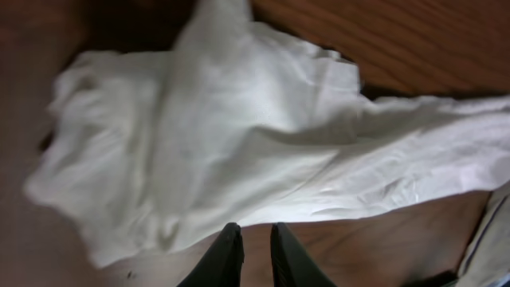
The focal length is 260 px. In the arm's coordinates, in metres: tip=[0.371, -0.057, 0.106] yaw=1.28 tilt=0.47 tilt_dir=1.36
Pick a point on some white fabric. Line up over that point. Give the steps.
White fabric: pixel (154, 147)
Where the gripper would land: (189, 139)
Error right in the picture ≈ -0.022 m
Error up in the picture ≈ -0.003 m
Picture right, in the arm's axes = (cos(yaw), sin(yaw)) = (cos(1.28), sin(1.28)) = (0.287, 0.958)
Picture up, in the arm's axes = (-sin(yaw), cos(yaw)) = (-0.958, 0.287)
Move = error right · picture right + error up · picture up = -0.022 · (0.287, 0.958) + (-0.003) · (-0.958, 0.287) = (-0.003, -0.022) m
New position = tip + move = (0.371, -0.057) + (-0.003, -0.022) = (0.368, -0.079) m
Length of the move = √((-0.003)² + (-0.022)²) = 0.022 m
Lined up before moving (within 0.02 m)? 0.022 ≥ 0.02, so no
